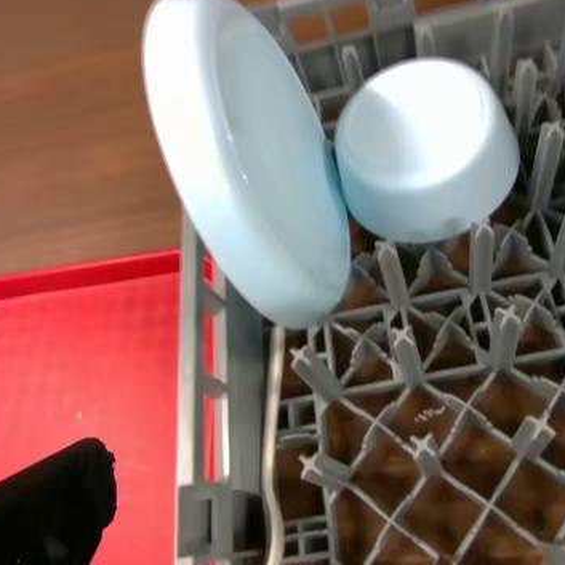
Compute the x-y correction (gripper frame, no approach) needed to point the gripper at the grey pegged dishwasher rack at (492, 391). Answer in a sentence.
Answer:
The gripper should go 82mm to the right and 129mm down.
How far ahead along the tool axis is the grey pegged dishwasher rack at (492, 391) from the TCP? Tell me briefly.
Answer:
Approx. 193mm.
